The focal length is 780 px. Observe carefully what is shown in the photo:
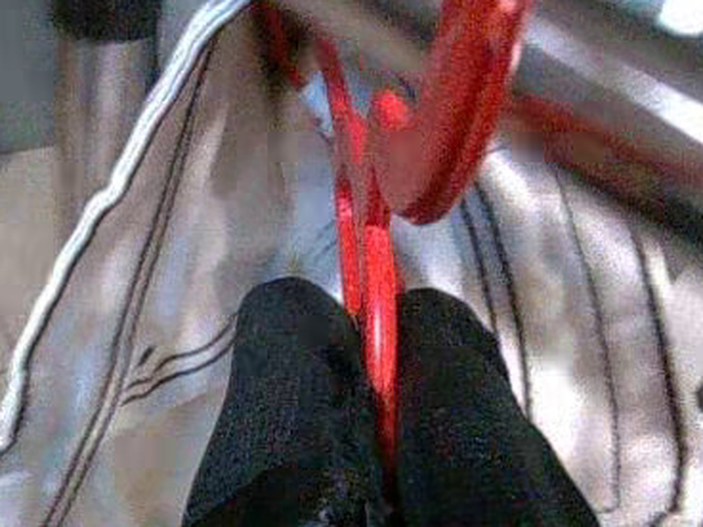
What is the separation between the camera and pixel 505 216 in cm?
13.0

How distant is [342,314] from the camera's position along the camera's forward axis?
0.281 ft

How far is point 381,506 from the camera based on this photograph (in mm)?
66

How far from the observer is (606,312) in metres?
0.13

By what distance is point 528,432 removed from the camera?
0.232 feet

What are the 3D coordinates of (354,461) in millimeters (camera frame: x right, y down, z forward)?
(0, 17, 65)

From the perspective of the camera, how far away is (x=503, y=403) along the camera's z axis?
7.2cm

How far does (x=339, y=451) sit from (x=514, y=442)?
1.6 cm

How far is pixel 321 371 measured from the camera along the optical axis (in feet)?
0.24

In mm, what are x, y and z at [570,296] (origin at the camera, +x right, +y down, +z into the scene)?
(37, 6, 133)

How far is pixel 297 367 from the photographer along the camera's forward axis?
7.3 cm

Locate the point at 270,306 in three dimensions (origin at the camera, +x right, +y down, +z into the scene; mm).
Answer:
(-9, 5, 84)

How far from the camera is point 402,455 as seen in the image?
0.230 feet
